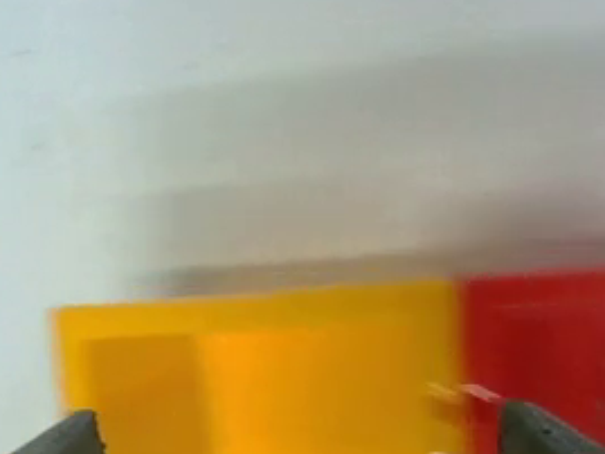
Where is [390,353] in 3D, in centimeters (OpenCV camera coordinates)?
(3.0, 4.4, 30.2)

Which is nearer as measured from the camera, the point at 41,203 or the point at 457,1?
the point at 457,1

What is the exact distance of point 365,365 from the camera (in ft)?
0.999

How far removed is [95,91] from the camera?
33.5 centimetres

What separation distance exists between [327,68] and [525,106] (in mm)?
68

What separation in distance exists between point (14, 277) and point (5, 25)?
0.097 meters

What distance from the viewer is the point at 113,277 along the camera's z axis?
0.336 metres

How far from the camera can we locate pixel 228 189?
0.321m

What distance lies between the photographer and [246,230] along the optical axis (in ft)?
1.048

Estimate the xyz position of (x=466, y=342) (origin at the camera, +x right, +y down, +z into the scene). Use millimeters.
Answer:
(42, 30, 221)

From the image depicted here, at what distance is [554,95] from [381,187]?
6.4 centimetres

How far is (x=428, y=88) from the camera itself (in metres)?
0.298

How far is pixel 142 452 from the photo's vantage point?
0.279 meters

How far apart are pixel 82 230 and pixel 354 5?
0.432ft

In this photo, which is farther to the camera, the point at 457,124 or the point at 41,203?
the point at 41,203

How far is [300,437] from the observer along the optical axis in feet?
1.027

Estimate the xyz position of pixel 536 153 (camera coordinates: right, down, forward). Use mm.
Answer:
(76, -23, 289)

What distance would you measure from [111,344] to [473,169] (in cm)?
13.1

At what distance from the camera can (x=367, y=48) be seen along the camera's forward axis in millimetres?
304

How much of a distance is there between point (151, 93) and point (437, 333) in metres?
0.158
